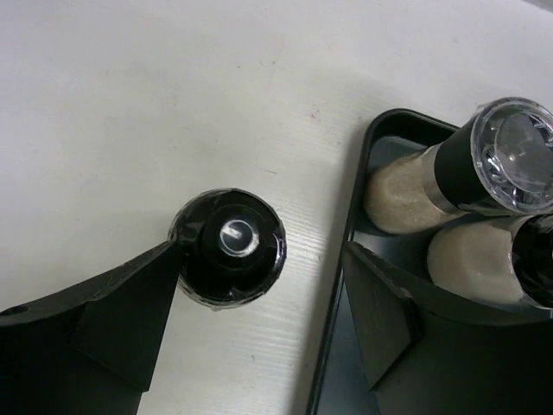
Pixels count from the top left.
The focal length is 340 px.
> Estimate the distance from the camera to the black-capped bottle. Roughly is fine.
approx. 151 millimeters
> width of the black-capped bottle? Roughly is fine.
approx. 49 millimeters
